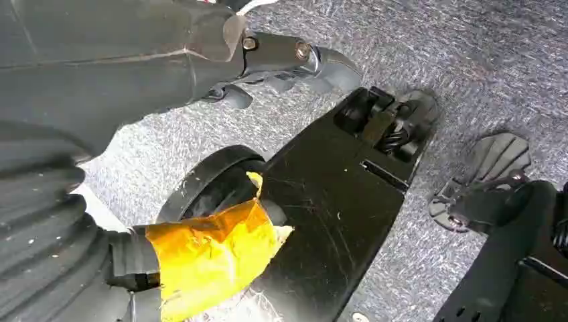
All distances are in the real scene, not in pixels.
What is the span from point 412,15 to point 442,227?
0.424 metres

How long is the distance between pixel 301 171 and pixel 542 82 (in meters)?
0.495

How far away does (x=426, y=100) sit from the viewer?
0.547 m

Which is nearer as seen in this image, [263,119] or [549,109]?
[549,109]

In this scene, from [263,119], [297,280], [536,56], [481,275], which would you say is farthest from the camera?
[263,119]

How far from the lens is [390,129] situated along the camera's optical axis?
233mm

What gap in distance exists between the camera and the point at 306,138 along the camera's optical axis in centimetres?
21.1

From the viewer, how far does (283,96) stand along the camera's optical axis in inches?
26.40

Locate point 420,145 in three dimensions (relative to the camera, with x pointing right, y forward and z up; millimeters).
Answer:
(105, 227, 13)

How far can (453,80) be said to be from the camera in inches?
20.48

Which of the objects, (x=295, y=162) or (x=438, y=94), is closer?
(x=295, y=162)

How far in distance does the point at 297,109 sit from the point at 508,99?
39.8cm

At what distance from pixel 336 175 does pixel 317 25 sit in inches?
20.57

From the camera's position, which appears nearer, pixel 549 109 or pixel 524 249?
pixel 524 249

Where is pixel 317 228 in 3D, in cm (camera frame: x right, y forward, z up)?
(1.8, 17.1, -4.0)

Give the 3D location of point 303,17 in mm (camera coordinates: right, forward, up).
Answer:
(34, 626, 318)

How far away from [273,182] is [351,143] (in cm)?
7.0

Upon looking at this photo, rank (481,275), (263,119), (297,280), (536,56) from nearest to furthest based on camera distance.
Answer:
(297,280) < (481,275) < (536,56) < (263,119)

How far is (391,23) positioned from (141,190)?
3.126 ft

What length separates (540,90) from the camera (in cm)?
45.8

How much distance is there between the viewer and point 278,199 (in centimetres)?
17.9

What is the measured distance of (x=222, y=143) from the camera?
2.586 ft

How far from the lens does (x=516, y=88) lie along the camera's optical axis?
0.474 m
